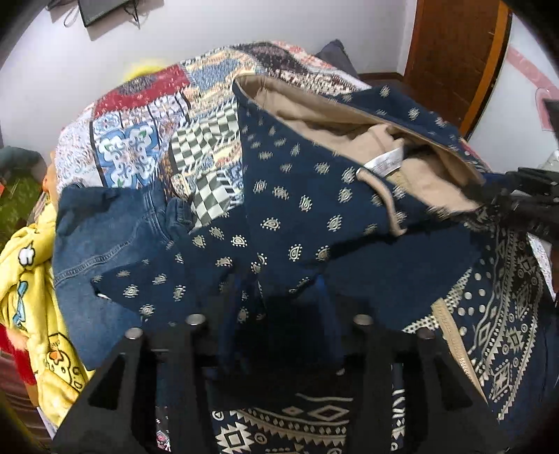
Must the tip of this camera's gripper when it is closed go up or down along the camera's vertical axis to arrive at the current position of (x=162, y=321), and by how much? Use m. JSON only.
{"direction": "down", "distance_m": 0.028}

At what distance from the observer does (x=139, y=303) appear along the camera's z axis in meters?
0.117

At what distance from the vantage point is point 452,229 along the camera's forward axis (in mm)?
173

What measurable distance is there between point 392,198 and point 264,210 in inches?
3.65

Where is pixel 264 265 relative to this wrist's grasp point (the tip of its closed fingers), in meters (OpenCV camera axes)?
(-0.010, -0.009, 0.003)

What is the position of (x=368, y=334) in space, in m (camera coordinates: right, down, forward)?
(0.032, 0.040, 0.067)

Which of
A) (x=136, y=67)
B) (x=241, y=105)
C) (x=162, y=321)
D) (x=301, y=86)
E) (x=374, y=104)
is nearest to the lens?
(x=162, y=321)

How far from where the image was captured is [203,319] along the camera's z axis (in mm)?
76

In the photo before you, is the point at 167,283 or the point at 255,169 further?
the point at 255,169

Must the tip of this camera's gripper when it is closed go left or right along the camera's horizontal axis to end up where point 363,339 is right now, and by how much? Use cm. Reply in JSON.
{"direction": "right", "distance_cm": 3.1}

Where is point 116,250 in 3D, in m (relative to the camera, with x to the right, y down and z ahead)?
(-0.231, 0.036, 0.235)

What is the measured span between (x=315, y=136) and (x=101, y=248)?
1.067 feet

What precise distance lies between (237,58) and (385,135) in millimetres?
398

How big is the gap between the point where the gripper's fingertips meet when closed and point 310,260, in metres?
0.024

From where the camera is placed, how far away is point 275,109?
235 mm

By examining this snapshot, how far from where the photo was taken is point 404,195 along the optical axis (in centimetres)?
13.8

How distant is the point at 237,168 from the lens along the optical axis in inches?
8.59

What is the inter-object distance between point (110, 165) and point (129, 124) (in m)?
0.090

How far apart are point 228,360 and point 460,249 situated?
0.756 feet

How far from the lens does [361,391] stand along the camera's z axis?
43mm

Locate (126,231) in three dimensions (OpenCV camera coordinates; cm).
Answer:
(-22.5, 0.9, 25.5)

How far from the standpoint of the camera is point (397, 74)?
1.491 meters

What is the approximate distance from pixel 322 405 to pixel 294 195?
160mm

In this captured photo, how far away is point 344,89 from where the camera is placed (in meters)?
0.395

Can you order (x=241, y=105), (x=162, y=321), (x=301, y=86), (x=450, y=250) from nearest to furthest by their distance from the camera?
(x=162, y=321), (x=450, y=250), (x=241, y=105), (x=301, y=86)

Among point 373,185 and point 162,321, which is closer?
point 162,321

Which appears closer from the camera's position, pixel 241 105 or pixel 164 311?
pixel 164 311
